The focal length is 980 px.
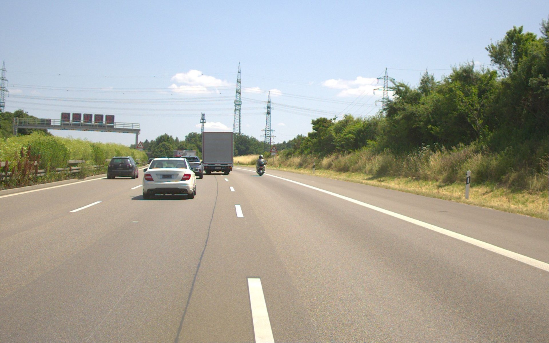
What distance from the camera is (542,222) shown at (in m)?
23.6

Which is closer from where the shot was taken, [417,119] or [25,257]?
[25,257]

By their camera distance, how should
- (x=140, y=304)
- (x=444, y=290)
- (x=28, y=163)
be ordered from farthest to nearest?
1. (x=28, y=163)
2. (x=444, y=290)
3. (x=140, y=304)

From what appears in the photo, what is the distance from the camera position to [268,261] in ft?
46.8

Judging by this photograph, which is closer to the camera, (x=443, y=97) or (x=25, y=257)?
(x=25, y=257)

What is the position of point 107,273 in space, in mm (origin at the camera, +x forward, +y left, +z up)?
(12578, 2121, -1342)

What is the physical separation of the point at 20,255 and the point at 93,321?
6212 millimetres

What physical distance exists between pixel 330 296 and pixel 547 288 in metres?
2.73

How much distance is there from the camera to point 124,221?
885 inches

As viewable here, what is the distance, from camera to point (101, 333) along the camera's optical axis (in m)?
8.39

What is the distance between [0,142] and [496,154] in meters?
22.6

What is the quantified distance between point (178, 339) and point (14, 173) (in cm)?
3227

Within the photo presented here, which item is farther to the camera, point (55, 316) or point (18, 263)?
point (18, 263)

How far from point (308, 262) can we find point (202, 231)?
5.63 meters

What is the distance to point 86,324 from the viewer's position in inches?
348

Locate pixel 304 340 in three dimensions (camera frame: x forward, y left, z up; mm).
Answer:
(8140, -268, -1423)

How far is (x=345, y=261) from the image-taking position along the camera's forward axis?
560 inches

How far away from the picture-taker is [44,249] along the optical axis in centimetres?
1573

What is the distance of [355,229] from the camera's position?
20.2 m

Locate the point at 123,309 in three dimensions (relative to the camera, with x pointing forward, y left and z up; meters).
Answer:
(9.70, 1.48, -1.39)

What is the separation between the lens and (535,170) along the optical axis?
39417 mm

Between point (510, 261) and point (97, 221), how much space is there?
10.9 m

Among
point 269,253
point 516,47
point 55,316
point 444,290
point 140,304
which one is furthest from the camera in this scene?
point 516,47
